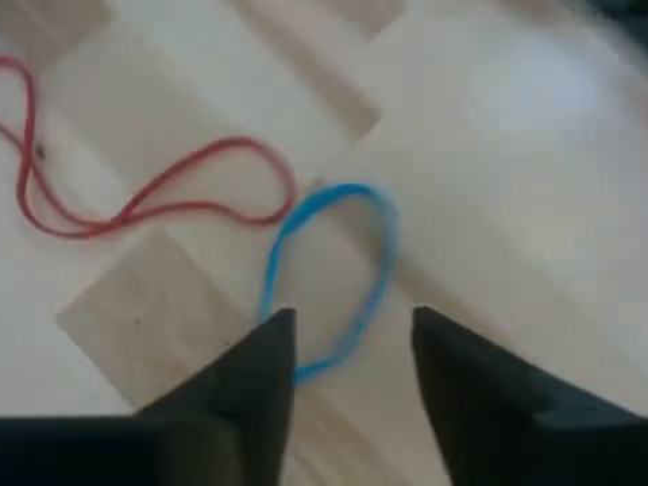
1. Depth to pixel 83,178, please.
It's roughly 15.4 centimeters from the lens.
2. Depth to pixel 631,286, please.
It's roughly 16.5 centimeters from the lens.
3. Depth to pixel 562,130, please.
It's roughly 17.7 centimeters from the lens.
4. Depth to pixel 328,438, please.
It's roughly 14.4 centimeters from the lens.
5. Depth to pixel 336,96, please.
It's roughly 17.0 centimeters from the lens.
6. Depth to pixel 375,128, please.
It's roughly 16.9 centimeters from the lens.
